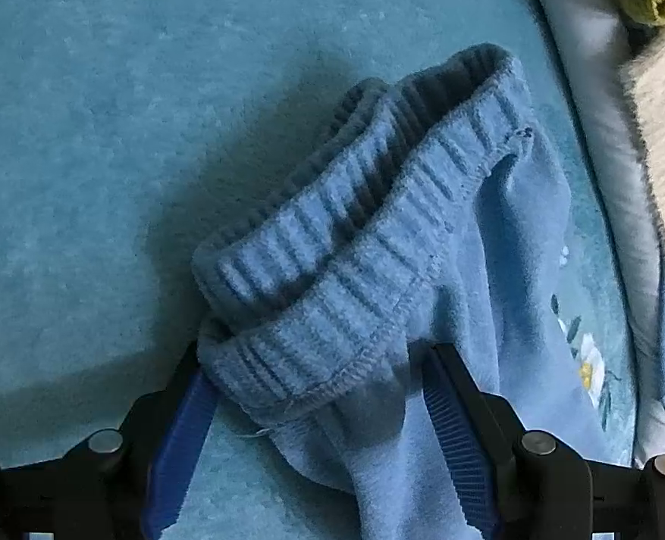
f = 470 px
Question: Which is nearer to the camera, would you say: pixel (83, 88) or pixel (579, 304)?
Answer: Pixel (83, 88) is nearer.

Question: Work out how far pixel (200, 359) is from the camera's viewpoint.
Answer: It's about 101 millimetres away.

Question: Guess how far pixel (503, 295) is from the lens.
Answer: 147 millimetres from the camera.

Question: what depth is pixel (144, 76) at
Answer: It's about 99 millimetres away.

